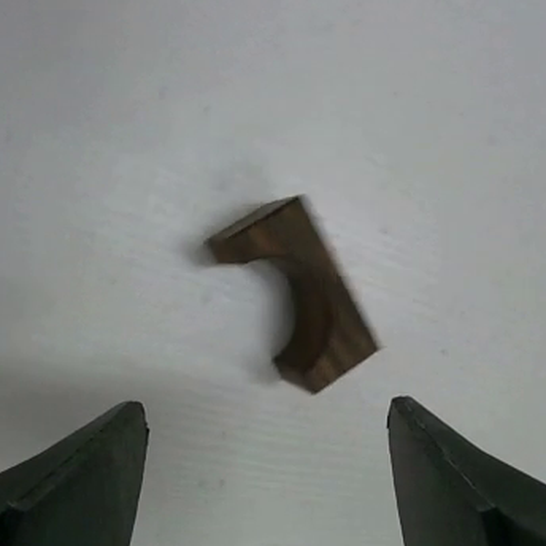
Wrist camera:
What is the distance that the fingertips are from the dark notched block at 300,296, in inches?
3.2 inches
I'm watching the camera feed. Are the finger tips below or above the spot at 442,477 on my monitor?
above
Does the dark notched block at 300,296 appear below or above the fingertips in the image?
above
